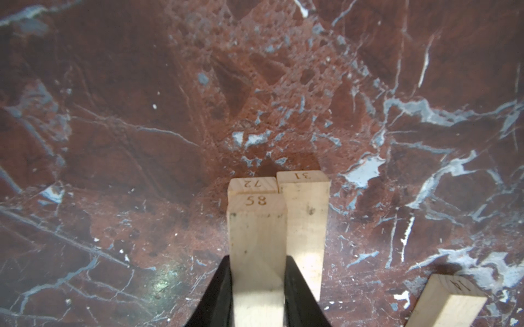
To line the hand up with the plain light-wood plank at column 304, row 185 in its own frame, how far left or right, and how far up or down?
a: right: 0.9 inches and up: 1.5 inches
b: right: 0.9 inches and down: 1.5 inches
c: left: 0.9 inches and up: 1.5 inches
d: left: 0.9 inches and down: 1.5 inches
a
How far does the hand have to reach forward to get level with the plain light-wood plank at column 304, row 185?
0.5 inches.
